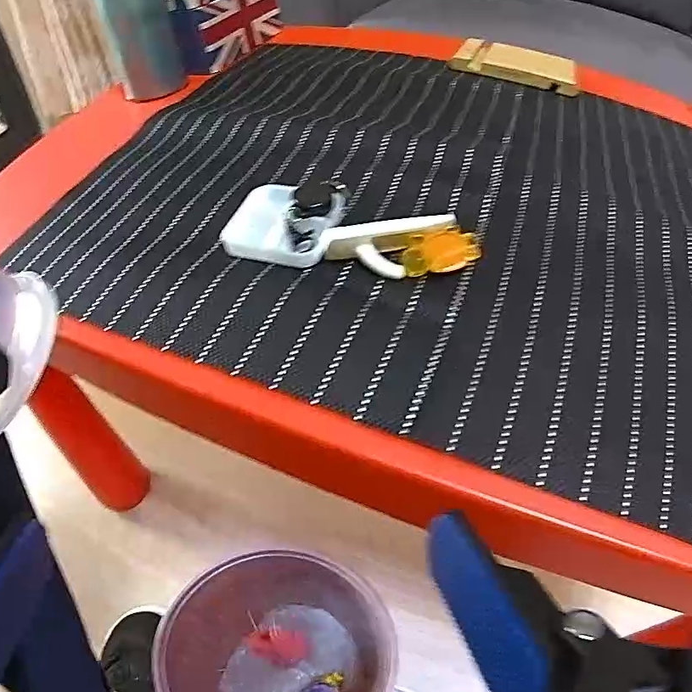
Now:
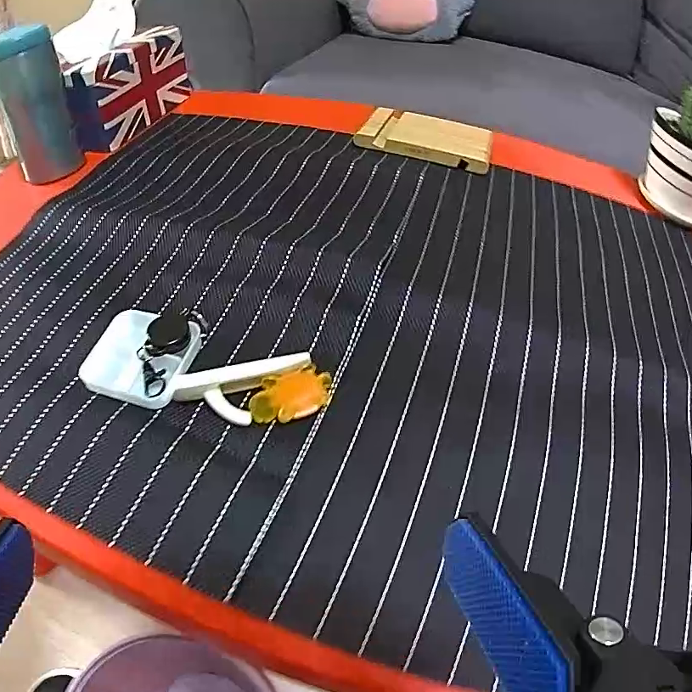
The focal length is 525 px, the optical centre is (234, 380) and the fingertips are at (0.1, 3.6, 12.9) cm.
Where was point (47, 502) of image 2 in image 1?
[196, 353]
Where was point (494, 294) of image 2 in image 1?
[602, 190]
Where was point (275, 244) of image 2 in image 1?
[397, 137]
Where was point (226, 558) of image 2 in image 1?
[397, 393]
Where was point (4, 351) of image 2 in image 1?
[129, 233]
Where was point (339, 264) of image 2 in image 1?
[460, 154]
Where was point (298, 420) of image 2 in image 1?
[449, 274]
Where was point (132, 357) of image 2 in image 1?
[277, 221]
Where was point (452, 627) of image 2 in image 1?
[618, 466]
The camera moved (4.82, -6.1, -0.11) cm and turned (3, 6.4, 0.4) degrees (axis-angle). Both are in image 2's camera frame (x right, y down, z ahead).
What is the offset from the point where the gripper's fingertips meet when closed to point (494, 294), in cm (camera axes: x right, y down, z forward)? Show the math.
Match in image 1: (602, 190)
Lens distortion: too large to triangulate
Depth ≈ 30.8 cm
Right of the camera ≈ 16.9 cm
Down from the camera ≈ -5.6 cm
From the fingertips = (right, down, depth) - fingertips = (16.9, -5.6, 30.8) - (0.1, 3.6, 12.9) = (16.8, -9.2, 17.9) cm
If I closed now, would that point be between the fingertips? no
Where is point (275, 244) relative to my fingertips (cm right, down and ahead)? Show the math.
Match in image 1: (397, 137)
Lens distortion: too large to triangulate
Depth ≈ 34.9 cm
Right of the camera ≈ 2.8 cm
Down from the camera ≈ -9.3 cm
From the fingertips = (right, down, depth) - fingertips = (2.8, -9.3, 34.9) - (0.1, 3.6, 12.9) = (2.7, -12.9, 22.0) cm
If I closed now, would that point be between the fingertips? no
